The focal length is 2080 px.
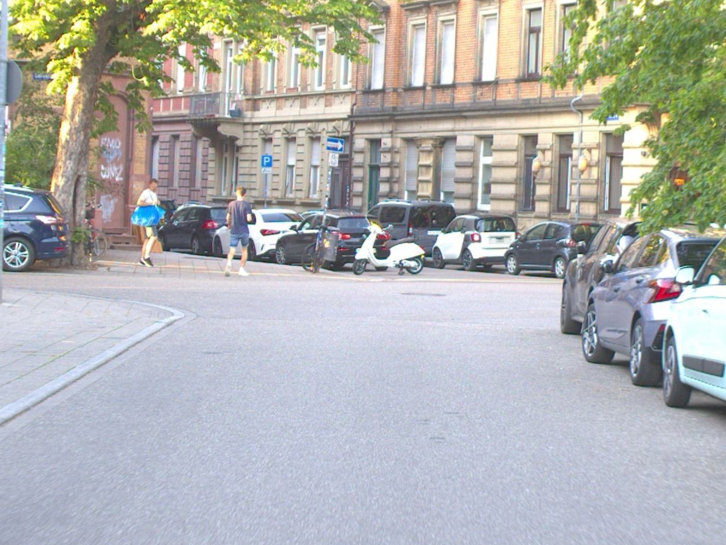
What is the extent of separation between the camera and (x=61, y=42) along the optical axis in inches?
1681

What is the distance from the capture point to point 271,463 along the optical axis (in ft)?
41.5

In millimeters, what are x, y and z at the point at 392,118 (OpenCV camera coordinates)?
(975, -5082, 69086)

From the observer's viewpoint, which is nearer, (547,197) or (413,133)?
(547,197)

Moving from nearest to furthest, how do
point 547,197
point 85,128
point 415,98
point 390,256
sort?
point 85,128 → point 390,256 → point 547,197 → point 415,98

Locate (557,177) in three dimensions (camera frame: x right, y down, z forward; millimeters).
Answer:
(5585, -2709, 59651)

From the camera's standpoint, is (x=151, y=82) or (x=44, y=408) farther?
(x=151, y=82)

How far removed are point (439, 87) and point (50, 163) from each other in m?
24.1

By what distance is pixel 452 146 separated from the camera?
6585cm

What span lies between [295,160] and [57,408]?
191ft

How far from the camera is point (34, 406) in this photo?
15.5 m

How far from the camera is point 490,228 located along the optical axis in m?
56.0

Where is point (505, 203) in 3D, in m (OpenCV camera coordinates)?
(4.27, -2.06, 62.22)

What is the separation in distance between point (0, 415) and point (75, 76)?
27820 millimetres

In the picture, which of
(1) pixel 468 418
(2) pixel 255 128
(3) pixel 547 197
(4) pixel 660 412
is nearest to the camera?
(1) pixel 468 418

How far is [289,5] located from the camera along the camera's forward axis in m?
40.7

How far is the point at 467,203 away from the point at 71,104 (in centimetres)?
1708

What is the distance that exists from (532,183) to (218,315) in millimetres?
33780

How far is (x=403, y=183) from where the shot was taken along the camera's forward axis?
6859cm

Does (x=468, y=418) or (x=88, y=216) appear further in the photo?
(x=88, y=216)

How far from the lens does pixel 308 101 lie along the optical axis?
7646cm

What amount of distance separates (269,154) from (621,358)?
58820mm

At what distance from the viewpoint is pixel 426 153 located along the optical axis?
223 ft
